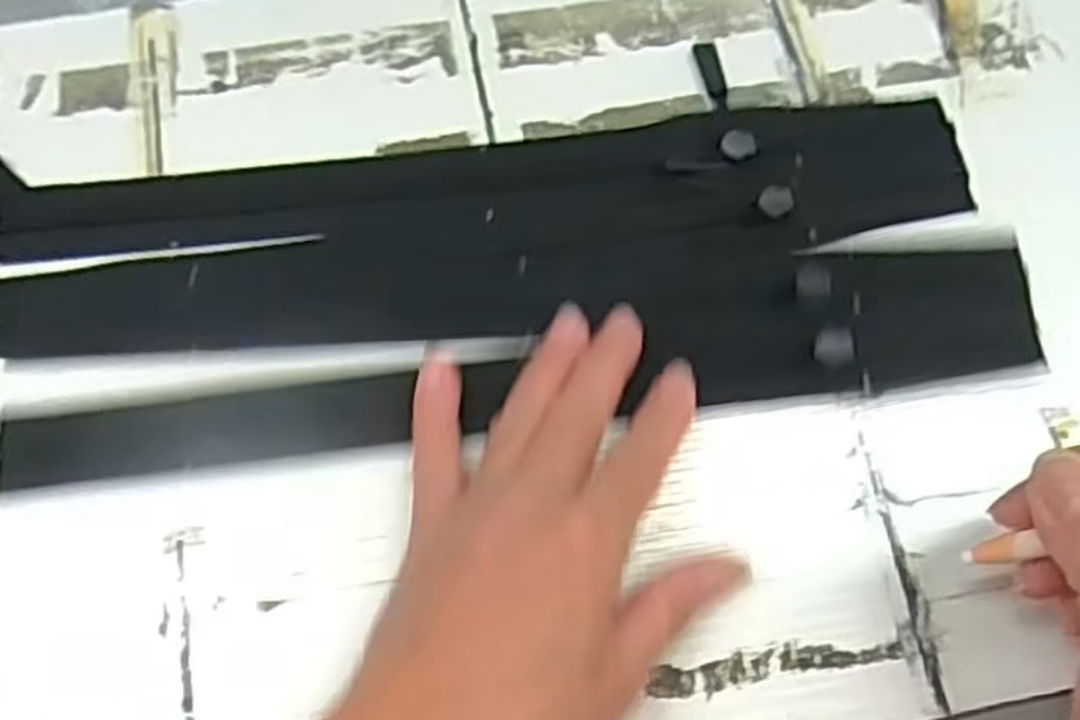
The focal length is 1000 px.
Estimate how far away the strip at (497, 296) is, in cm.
35.0
